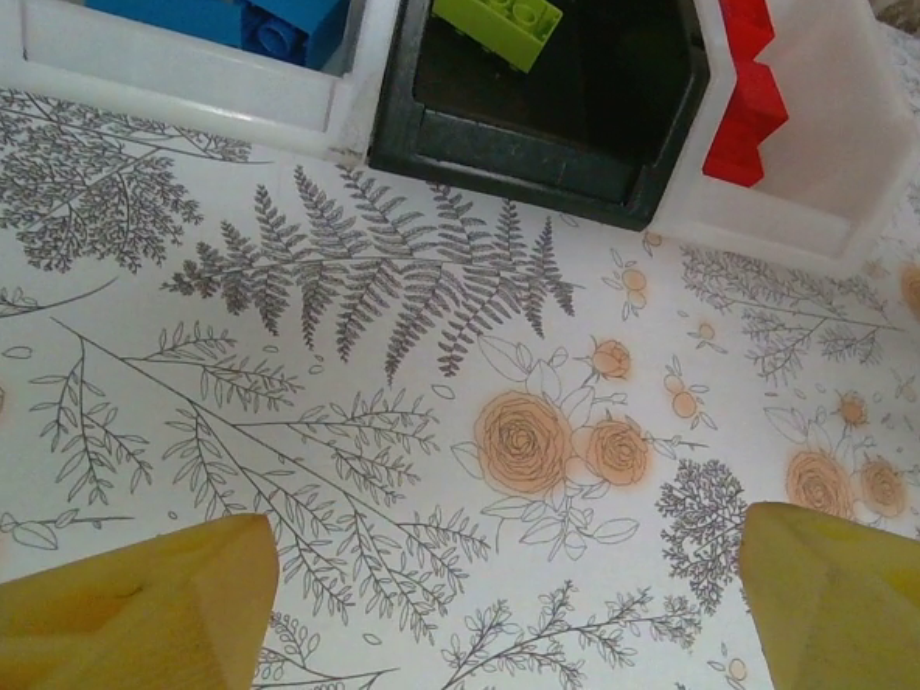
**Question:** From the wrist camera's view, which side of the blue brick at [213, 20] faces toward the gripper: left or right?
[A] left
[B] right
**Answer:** [B]

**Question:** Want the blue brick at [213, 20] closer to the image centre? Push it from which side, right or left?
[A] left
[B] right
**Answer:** [A]

